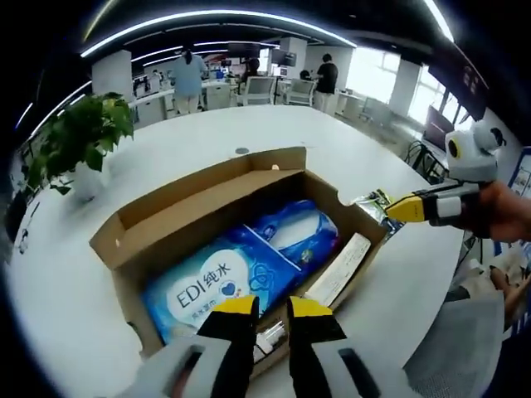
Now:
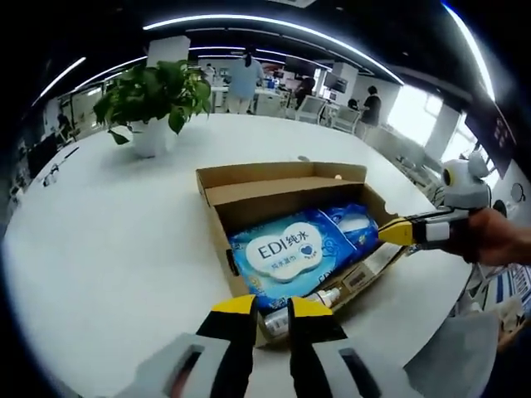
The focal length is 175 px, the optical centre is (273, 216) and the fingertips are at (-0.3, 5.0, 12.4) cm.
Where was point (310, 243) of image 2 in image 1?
[233, 278]
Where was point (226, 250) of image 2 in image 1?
[128, 321]
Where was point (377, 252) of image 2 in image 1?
[332, 267]
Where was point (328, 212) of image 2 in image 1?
[257, 225]
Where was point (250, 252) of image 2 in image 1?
[171, 301]
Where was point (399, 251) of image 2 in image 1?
[368, 252]
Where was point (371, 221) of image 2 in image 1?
[322, 220]
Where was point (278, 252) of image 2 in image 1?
[196, 298]
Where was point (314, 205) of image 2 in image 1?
[239, 219]
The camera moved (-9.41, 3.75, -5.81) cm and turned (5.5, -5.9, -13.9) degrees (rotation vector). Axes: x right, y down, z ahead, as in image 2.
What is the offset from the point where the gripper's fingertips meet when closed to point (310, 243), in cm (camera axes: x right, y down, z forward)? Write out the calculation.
Same point in image 1: (233, 278)
Lens distortion: small
With the camera's turn undone = (233, 278) rotated by (-5.5, 5.9, 13.9) degrees = (234, 286)
Shift in x = 234 − 310 = -76 px
Pixels from centre = 234 − 273 = -39 px
Depth = (focal length × move right − pixels from centre × move ahead) / shift = (175 × (-9.41) − (-39) × (-5.81)) / (-76) = (-1646.75 − 226.59) / (-76) = -1873.34 / (-76) = 24.6 cm
Right of the camera ≈ 5.4 cm
Down from the camera ≈ 3.9 cm
Offset = (right, down, depth) − fingertips = (5.4, 3.9, 24.6) − (-0.3, 5.0, 12.4) = (5.7, -1.1, 12.2) cm
Would closing now pinch that exact spot? no
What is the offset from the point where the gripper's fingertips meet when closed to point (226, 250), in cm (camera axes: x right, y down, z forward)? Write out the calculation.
Same point in image 1: (128, 321)
Lens distortion: too large to triangulate
Estimated depth ≈ 15.4 cm
Right of the camera ≈ -4.3 cm
Down from the camera ≈ 3.2 cm
Offset = (right, down, depth) − fingertips = (-4.3, 3.2, 15.4) − (-0.3, 5.0, 12.4) = (-4.0, -1.8, 3.0) cm
Would closing now pinch that exact spot? no
